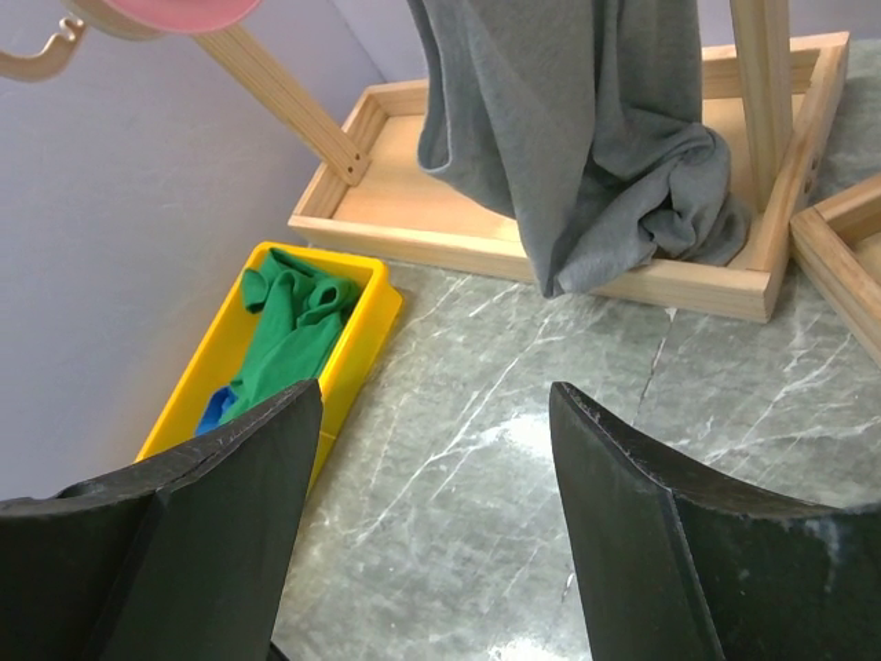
Query: Estimate how much forward motion is left before the fingertips draw even with the curved hook near (35, 68).
Result: 29.8cm
Query: Looking at the gripper, is the curved hook near (35, 68) off to its left or its right?
Result: left
